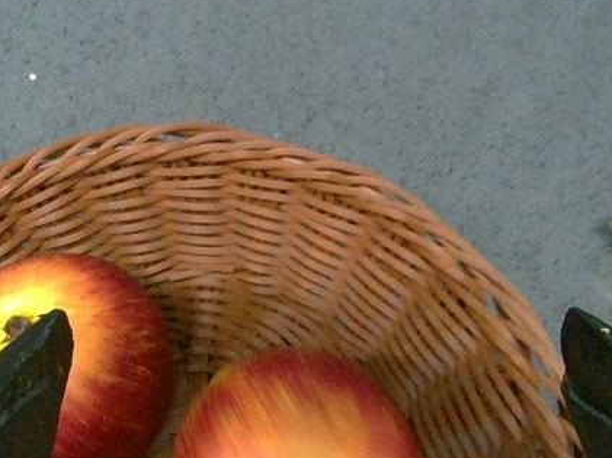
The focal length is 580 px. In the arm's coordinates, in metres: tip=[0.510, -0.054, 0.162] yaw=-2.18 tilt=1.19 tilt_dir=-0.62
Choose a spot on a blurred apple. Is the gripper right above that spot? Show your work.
Blurred apple: pixel (297, 450)
Where the gripper would land: (278, 413)
Gap right in the image ≈ 0.005 m
Gap up in the image ≈ -0.009 m
Image right, in the arm's axes = (cos(yaw), sin(yaw)) = (cos(-2.18), sin(-2.18)) = (-0.572, -0.820)
Image up, in the arm's axes = (-sin(yaw), cos(yaw)) = (0.820, -0.572)
Move = gap right * image right + gap up * image up = 0.005 * (-0.572, -0.820) + (-0.009) * (0.820, -0.572) = (-0.010, 0.001) m
New position = tip + move = (0.510, -0.054) + (-0.010, 0.001) = (0.500, -0.053) m
Distance to move = sqrt((-0.010)^2 + 0.001^2) = 0.010 m
Lined up (within 0.02 m)? 0.010 < 0.02, so yes
